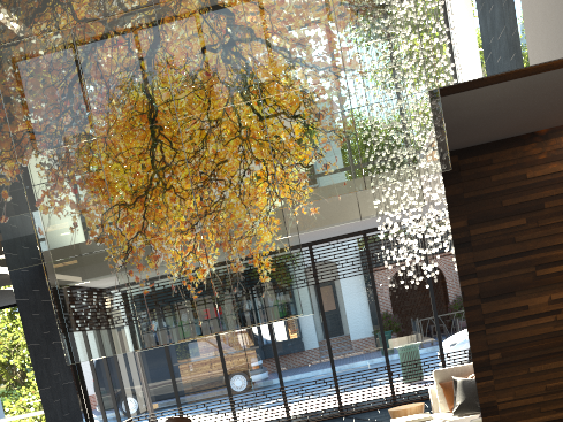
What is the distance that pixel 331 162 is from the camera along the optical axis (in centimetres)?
559

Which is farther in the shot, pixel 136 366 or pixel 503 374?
pixel 503 374

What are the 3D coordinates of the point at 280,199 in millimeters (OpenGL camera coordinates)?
(-7, 52, -5594)

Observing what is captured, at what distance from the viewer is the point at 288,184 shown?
18.4 feet

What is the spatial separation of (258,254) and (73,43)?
1458mm

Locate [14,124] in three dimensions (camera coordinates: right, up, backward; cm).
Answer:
(-144, 44, -572)

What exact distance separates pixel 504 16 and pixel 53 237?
117 inches

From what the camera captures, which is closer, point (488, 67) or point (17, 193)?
point (17, 193)

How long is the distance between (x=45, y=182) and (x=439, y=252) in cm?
241

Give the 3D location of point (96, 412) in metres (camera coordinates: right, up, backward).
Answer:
(-1.22, -1.27, -6.47)

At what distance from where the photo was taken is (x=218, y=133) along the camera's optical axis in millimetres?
5645

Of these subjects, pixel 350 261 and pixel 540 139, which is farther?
pixel 540 139

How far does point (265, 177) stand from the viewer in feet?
18.4

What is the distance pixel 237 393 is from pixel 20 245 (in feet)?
5.53

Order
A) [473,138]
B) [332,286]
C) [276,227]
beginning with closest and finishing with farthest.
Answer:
1. [276,227]
2. [332,286]
3. [473,138]

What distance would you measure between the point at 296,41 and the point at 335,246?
1347 millimetres

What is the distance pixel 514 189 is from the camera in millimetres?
9338

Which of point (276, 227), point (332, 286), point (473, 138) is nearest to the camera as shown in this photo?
point (276, 227)

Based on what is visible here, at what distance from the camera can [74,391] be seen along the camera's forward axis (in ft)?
21.3

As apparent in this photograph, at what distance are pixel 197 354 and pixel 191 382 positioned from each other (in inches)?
7.2

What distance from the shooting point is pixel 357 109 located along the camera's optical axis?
18.4 feet

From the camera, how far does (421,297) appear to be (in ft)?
21.0

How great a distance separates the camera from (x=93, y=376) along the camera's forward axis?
21.3ft
